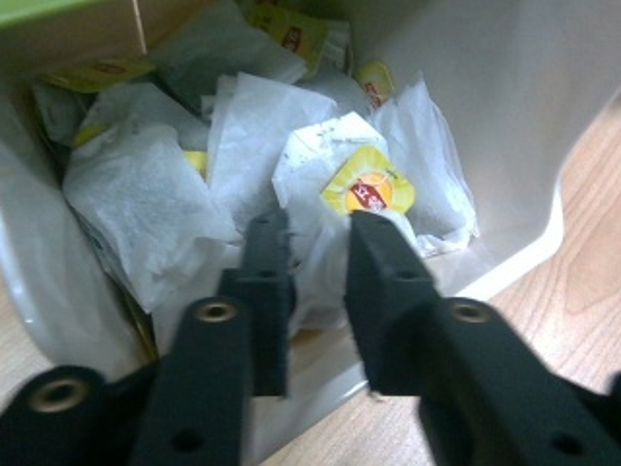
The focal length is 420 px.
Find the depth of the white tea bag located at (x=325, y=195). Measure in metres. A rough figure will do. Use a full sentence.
The depth of the white tea bag located at (x=325, y=195) is 0.12 metres.
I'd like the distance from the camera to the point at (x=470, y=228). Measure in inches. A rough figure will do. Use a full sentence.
The distance between the lens and the point at (x=470, y=228) is 6 inches.
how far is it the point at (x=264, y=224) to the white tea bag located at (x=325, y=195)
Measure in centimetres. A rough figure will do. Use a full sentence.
The segment joining the point at (x=264, y=224) and the white tea bag located at (x=325, y=195) has a length of 3 centimetres.
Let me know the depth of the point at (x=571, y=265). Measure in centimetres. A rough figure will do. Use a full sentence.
From the viewpoint of this photo, the point at (x=571, y=265) is 21 centimetres away.
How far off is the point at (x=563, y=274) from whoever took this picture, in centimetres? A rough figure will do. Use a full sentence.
The point at (x=563, y=274) has a depth from the camera of 20 centimetres.
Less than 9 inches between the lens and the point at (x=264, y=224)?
yep
